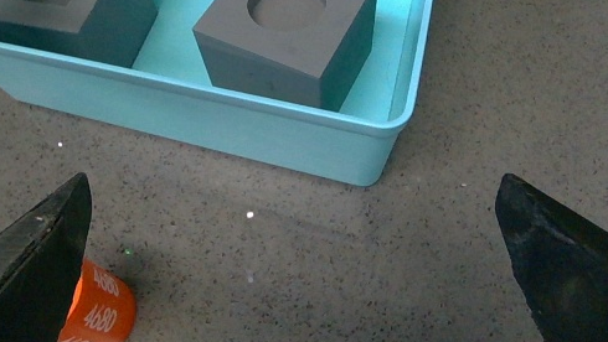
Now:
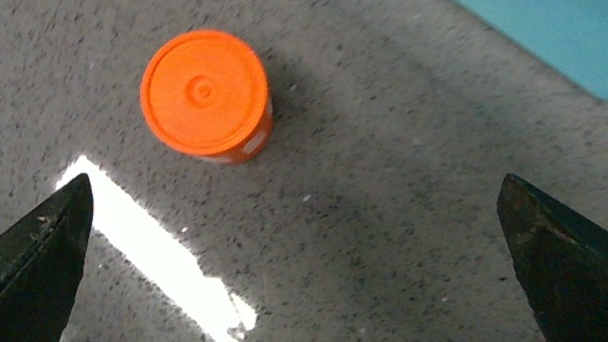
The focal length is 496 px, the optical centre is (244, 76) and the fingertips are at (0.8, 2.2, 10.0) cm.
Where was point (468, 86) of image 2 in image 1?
[273, 214]
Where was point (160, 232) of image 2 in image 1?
out of view
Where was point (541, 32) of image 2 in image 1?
[306, 160]
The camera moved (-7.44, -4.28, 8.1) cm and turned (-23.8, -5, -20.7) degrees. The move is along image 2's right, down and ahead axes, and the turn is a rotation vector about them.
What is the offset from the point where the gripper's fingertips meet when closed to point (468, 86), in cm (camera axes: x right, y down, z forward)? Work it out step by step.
Match in image 1: (273, 214)
Lens distortion: small
Without the rotation = (273, 214) rotated by (23.8, 5, 20.7) degrees = (302, 18)
Parallax in x = 302 - 468 = -166 px
Pixels from centre = 302 - 244 = 58 px
Depth = (focal length × move right - pixels from centre × move ahead) / parallax = (496 × (-7.44) - 58 × 8.1) / (-166) = (-3690.24 - 469.8) / (-166) = -4160.04 / (-166) = 25.1 cm
Right of the camera = (x - centre x) × depth / focal length = (468 - 244) × 25.1 / 496 = 11.3 cm
Down from the camera = (y - centre y) × depth / focal length = (86 - 76) × 25.1 / 496 = 0.5 cm
From the fingertips = (right, down, depth) - fingertips = (11.3, 0.5, 25.1) - (0.8, 2.2, 10.0) = (10.5, -1.7, 15.1) cm
Would the fingertips close on that exact spot? no
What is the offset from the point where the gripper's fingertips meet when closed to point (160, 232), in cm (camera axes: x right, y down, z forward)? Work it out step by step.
Match in image 1: out of view, so can't triangulate
Depth ≈ 24.2 cm
Right of the camera = (x - centre x) × depth / focal length = (160 - 244) × 24.2 / 496 = -4.1 cm
Down from the camera = (y - centre y) × depth / focal length = (232 - 76) × 24.2 / 496 = 7.6 cm
From the fingertips = (right, down, depth) - fingertips = (-4.1, 7.6, 24.2) - (0.8, 2.2, 10.0) = (-4.9, 5.4, 14.2) cm
Would the fingertips close on that exact spot? no
